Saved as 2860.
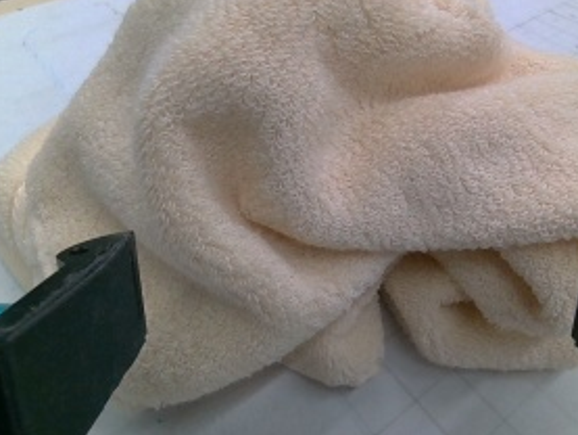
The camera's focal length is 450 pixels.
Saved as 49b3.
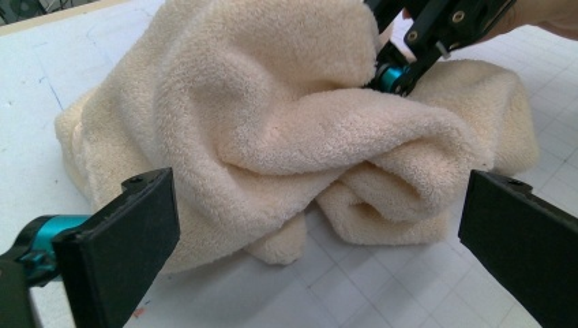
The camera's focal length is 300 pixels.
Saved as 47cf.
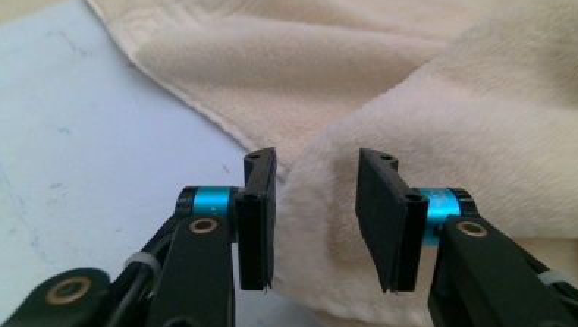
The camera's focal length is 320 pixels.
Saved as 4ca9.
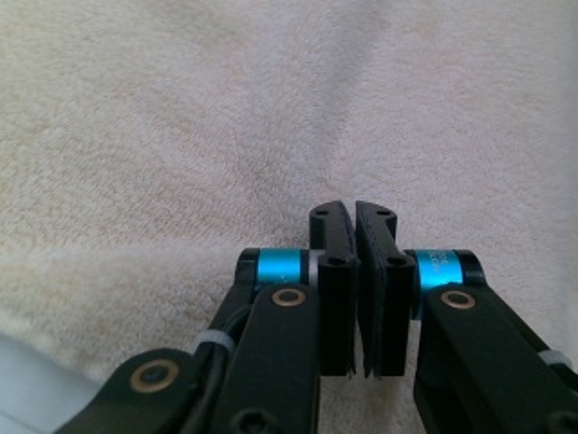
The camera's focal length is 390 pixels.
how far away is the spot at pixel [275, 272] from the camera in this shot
It's 8.5 centimeters away.
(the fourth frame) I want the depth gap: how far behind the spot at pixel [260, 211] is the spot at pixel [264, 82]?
2.6 centimeters.
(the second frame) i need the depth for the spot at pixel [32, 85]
Around 26.6 centimeters.
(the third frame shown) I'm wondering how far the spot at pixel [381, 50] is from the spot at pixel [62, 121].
Close to 18.8 centimeters.
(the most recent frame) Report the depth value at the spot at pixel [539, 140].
Roughly 17.2 centimeters from the viewpoint.
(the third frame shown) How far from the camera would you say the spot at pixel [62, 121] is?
18.1 centimeters, roughly.
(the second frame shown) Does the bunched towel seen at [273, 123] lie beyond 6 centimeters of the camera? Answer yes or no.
yes
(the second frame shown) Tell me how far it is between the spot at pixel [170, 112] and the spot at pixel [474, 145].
Just about 12.6 centimeters.
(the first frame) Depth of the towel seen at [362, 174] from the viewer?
Close to 12.8 centimeters.
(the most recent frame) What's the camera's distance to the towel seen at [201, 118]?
It's 15.2 centimeters away.
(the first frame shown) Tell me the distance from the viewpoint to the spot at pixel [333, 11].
The depth is 11.5 centimeters.
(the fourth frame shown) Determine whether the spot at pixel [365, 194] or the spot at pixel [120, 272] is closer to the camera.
The spot at pixel [120, 272], I think.
